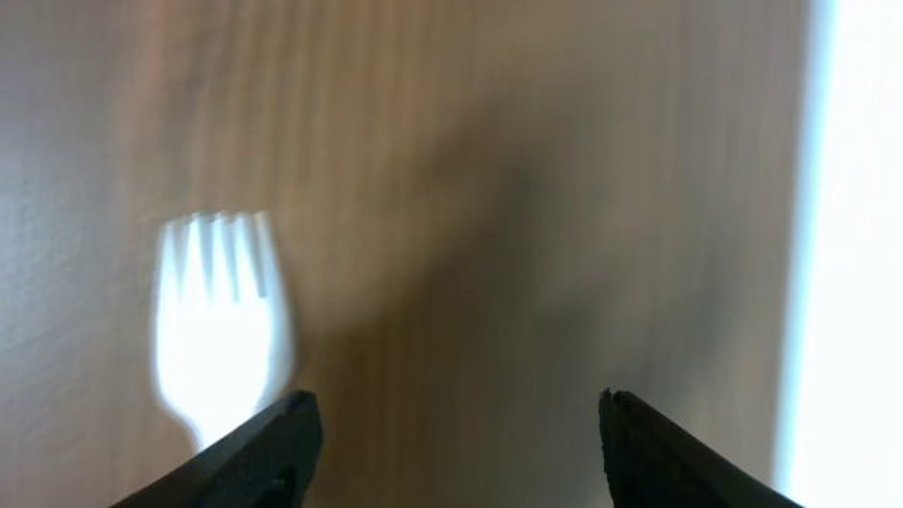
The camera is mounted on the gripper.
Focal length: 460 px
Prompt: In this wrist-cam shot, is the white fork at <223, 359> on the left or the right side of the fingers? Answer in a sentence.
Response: For the white fork at <223, 359>, it's left.

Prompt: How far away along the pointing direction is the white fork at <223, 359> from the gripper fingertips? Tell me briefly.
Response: 1.2 in ahead.

